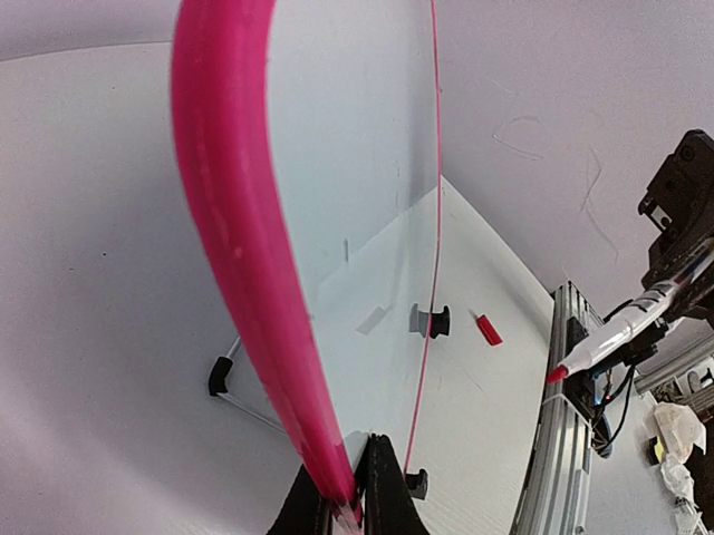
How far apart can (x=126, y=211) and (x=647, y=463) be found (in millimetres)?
880

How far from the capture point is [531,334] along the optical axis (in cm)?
50.0

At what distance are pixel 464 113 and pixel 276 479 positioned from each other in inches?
24.87

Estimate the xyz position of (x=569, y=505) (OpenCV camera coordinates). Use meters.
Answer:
(0.251, 0.274, 0.313)

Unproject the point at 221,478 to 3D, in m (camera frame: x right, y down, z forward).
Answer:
(-0.075, 0.130, 0.194)

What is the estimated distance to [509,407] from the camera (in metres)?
0.38

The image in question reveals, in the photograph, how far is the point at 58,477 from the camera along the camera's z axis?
140 millimetres

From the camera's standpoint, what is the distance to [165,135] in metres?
0.34

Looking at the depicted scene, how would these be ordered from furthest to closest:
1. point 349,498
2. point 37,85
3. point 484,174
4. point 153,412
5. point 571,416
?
point 484,174, point 571,416, point 37,85, point 153,412, point 349,498

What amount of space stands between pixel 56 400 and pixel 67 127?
0.25 metres

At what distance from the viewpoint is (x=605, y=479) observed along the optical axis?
15.03 inches

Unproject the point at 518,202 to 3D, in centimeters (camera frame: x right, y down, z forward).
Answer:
(31.5, -10.8, 64.1)

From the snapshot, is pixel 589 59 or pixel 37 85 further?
pixel 589 59

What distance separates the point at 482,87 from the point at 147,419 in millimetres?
666

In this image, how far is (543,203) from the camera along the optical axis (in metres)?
0.62

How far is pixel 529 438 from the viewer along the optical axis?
36.5 centimetres

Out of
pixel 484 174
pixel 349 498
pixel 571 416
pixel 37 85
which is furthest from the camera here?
pixel 484 174

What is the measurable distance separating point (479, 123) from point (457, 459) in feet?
1.80

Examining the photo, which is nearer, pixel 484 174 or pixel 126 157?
pixel 126 157

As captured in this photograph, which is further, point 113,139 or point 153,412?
point 113,139

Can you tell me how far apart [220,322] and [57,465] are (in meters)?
0.15

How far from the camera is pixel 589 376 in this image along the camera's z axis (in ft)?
1.57

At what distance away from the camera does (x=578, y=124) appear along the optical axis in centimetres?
53.2
